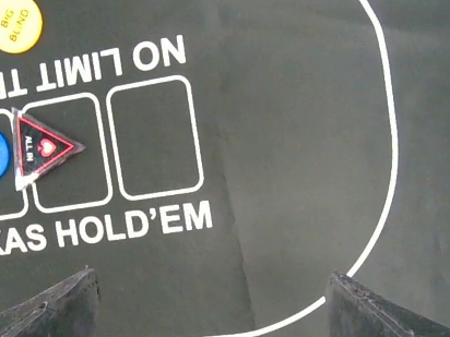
Prompt: Which way, right or left, is the correct direction to pan the camera to centre the dark red triangular marker seen at <42, 147>?
Response: Left

Prompt: In photo terms, if a rope tied to the dark red triangular marker seen at <42, 147> is pulled rightwards, does the dark red triangular marker seen at <42, 147> move toward the centre or away from the centre?
Response: Toward the centre

